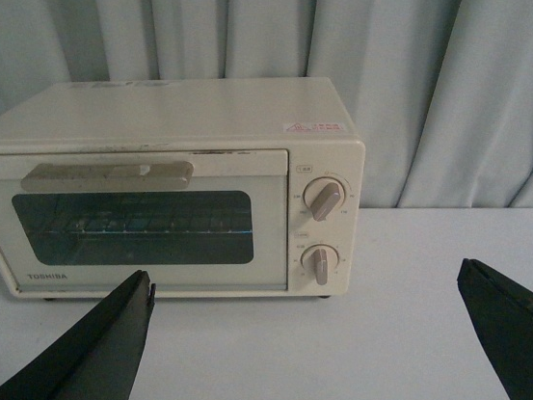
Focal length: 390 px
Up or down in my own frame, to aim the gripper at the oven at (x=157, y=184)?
Move the gripper down.
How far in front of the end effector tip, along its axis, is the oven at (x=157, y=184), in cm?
17.8cm from the fingertips.
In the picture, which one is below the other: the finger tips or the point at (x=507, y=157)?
The finger tips appear below the point at (x=507, y=157) in the picture.
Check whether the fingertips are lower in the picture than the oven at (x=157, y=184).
Yes.
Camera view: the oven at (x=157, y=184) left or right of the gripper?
I'd say left.
